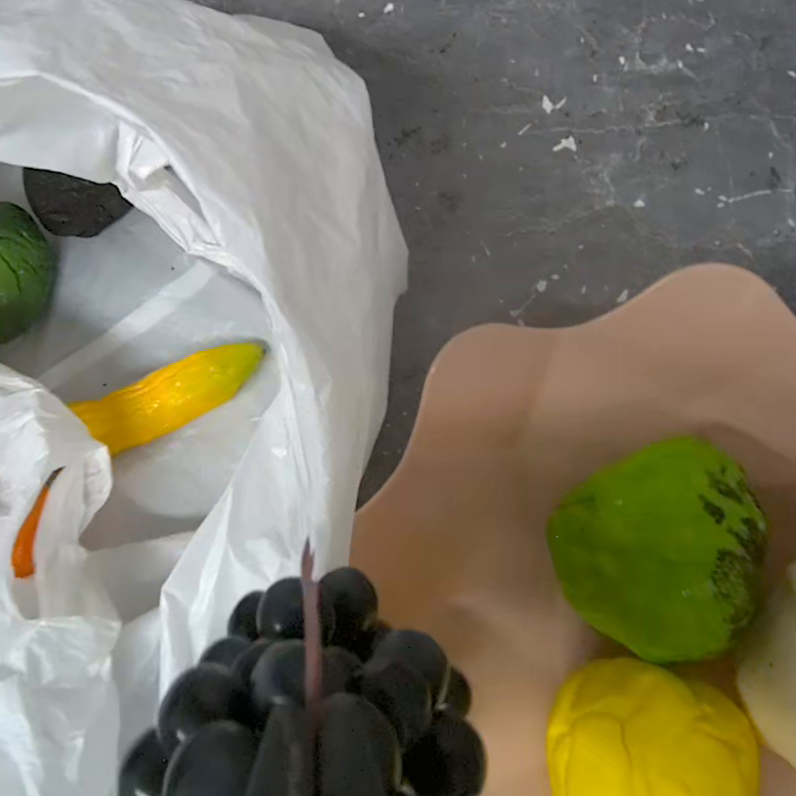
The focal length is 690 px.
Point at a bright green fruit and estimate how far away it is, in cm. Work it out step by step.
Location: (657, 546)
Endpoints: (570, 602), (764, 512)
Apparent size = √((764 - 570)² + (602 - 512)²) = 214 px
Physical size ≈ 6.8 cm
Distance = focal length × physical size / apparent size = 690 × 6.8 / 214 = 21.9 cm
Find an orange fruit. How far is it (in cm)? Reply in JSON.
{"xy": [30, 535], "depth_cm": 25.6}
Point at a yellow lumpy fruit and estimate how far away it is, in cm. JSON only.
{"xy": [646, 782], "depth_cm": 21.1}
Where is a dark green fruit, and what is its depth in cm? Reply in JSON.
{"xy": [5, 272], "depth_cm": 37.1}
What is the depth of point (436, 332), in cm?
34.2
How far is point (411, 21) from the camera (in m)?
0.397
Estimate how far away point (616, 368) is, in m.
0.274
